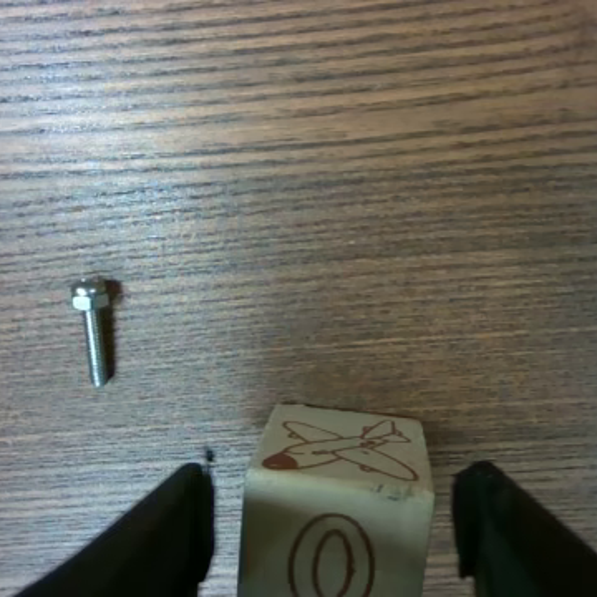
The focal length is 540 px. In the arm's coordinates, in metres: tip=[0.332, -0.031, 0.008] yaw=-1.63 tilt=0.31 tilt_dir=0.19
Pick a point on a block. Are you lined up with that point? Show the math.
Block: pixel (337, 486)
Where the gripper would land: (338, 490)
Error right in the image ≈ 0.001 m
Error up in the image ≈ 0.007 m
Image right, in the arm's axes = (cos(yaw), sin(yaw)) = (cos(-1.63), sin(-1.63)) = (-0.059, -0.998)
Image up, in the arm's axes = (-sin(yaw), cos(yaw)) = (0.998, -0.059)
Move = error right * image right + error up * image up = 0.001 * (-0.059, -0.998) + 0.007 * (0.998, -0.059) = (0.007, -0.001) m
New position = tip + move = (0.332, -0.031) + (0.007, -0.001) = (0.339, -0.032) m
Length of the move = sqrt(0.007^2 + (-0.001)^2) = 0.007 m
Lined up (within 0.02 m)? 0.007 < 0.02, so yes
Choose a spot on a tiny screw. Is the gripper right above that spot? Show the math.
Tiny screw: pixel (90, 299)
Where the gripper would land: (338, 490)
Error right in the image ≈ -0.052 m
Error up in the image ≈ 0.031 m
Image right, in the arm's axes = (cos(yaw), sin(yaw)) = (cos(-1.63), sin(-1.63)) = (-0.059, -0.998)
Image up, in the arm's axes = (-sin(yaw), cos(yaw)) = (0.998, -0.059)
Move = error right * image right + error up * image up = -0.052 * (-0.059, -0.998) + 0.031 * (0.998, -0.059) = (0.034, 0.050) m
New position = tip + move = (0.332, -0.031) + (0.034, 0.050) = (0.366, 0.019) m
Length of the move = sqrt(0.034^2 + 0.050^2) = 0.060 m
Lined up (within 0.02 m)? 0.060 >= 0.02, so no
